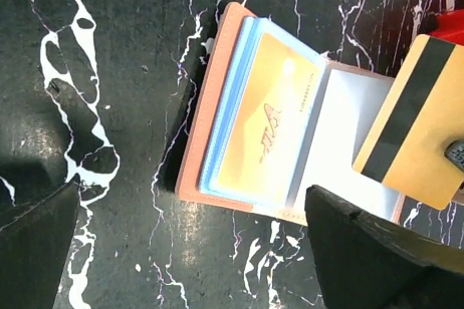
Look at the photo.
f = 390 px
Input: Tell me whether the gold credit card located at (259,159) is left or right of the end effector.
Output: Right
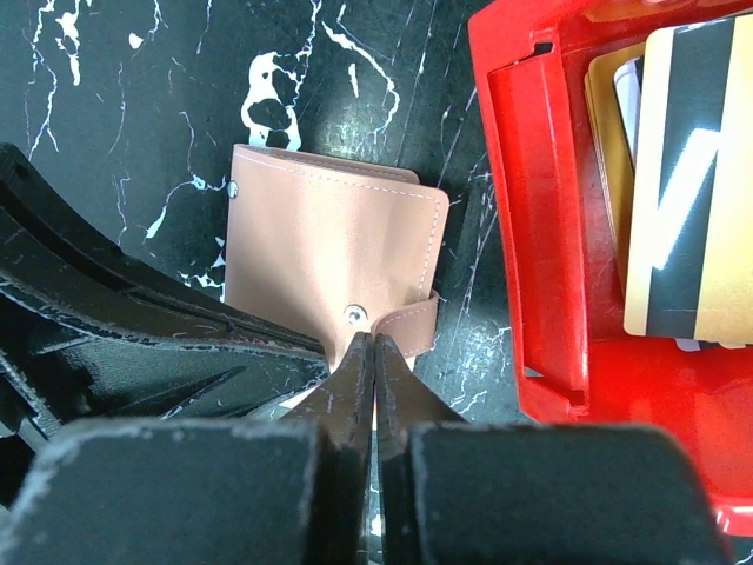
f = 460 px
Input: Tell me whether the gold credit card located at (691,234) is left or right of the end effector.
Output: Right
